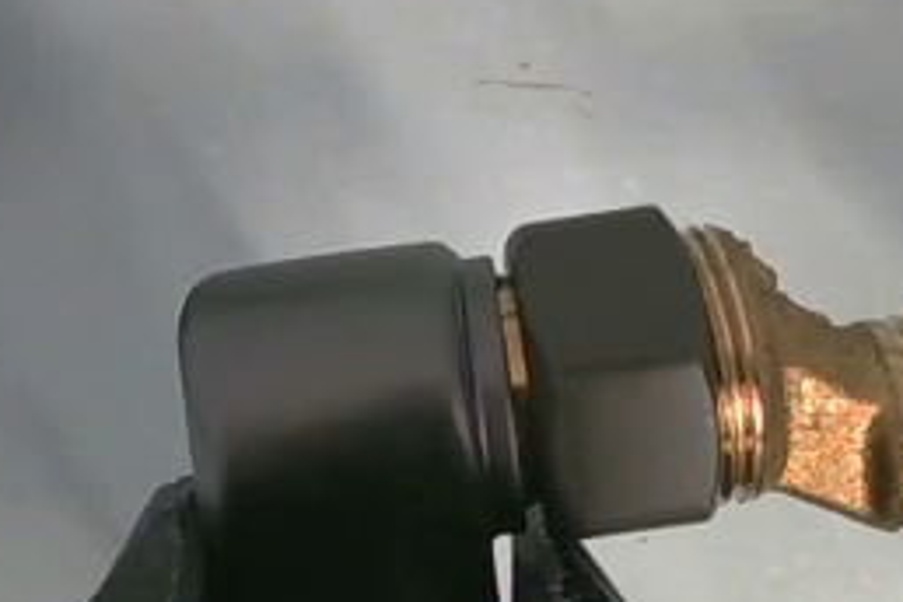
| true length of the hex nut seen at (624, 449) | 27 mm |
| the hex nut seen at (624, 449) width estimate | 15 mm |
